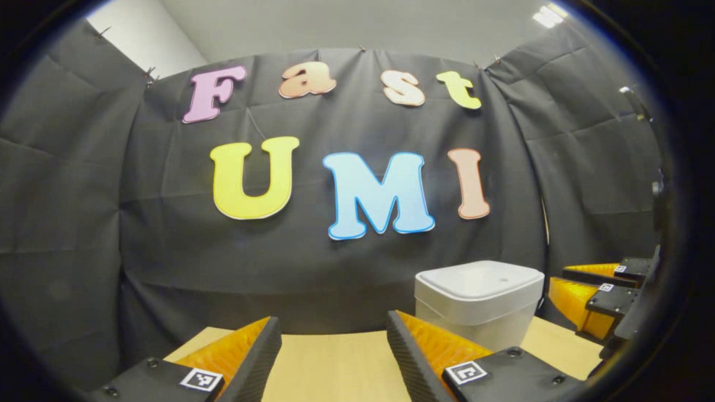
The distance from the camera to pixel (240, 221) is 72 cm.
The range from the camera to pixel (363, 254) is 75 cm.
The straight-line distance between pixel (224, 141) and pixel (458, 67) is 132 cm.
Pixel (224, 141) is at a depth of 77 cm.
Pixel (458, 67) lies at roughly 106 cm from the camera.
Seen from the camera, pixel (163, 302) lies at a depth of 61 cm.
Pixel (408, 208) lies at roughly 81 cm from the camera.
